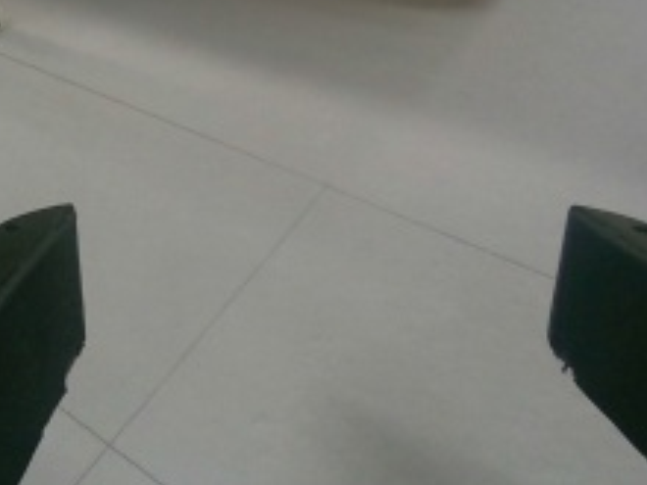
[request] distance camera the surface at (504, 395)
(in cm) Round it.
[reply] 15 centimetres
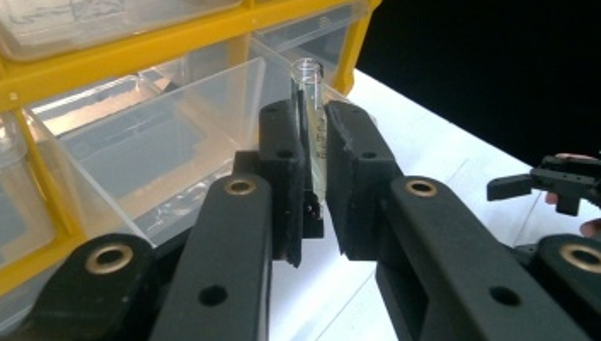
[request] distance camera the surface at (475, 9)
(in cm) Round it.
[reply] 75 centimetres
